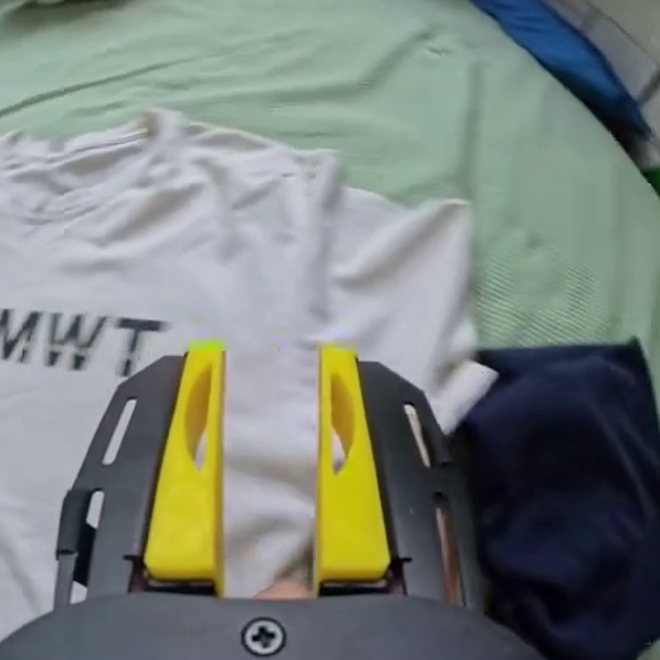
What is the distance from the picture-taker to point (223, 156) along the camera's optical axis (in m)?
0.294

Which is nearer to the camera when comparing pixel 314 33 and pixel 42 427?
pixel 42 427

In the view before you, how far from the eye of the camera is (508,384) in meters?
0.216

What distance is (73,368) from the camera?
0.198 metres

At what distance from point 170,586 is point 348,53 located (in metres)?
0.582

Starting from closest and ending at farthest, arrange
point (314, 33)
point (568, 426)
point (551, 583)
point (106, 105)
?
point (551, 583) → point (568, 426) → point (106, 105) → point (314, 33)

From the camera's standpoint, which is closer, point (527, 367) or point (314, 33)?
point (527, 367)

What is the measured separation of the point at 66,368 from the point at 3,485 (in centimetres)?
9.2

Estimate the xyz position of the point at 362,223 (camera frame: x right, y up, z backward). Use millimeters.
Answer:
(26, 84, -285)

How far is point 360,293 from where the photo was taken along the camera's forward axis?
0.256 m

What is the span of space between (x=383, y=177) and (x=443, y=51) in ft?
1.308

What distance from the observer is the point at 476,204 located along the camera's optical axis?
0.335 meters

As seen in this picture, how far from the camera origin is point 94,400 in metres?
0.193

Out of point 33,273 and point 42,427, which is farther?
point 33,273

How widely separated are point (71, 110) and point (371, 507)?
1.567 ft

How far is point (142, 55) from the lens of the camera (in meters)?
0.386

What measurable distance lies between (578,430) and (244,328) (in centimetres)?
22.7

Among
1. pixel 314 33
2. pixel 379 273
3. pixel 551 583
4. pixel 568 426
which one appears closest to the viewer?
pixel 551 583

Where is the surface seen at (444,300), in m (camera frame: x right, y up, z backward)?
(0.078, 0.021, -0.244)

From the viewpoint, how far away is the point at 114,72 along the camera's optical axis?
35.9cm

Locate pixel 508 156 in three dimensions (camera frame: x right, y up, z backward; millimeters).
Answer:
(216, 206, -389)

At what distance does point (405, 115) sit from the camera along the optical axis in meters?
0.377

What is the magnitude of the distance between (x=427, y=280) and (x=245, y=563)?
0.711ft
